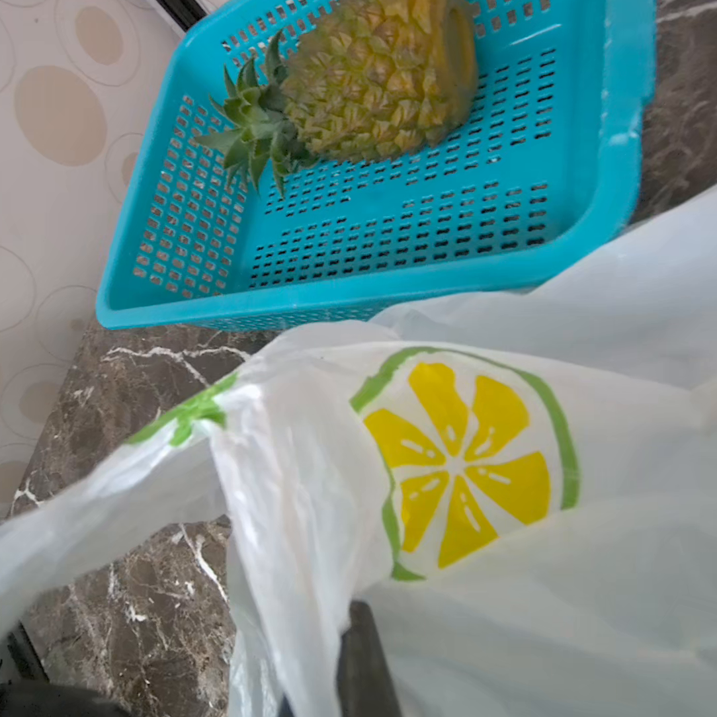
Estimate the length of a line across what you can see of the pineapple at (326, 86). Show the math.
Actual span: about 18.8 cm
Endpoints: (229, 118), (473, 39)
Span in the image = sqrt((473 - 229)^2 + (118 - 39)^2) = 256 px
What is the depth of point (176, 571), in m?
0.37
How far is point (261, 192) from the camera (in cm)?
44.0
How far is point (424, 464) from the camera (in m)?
0.14
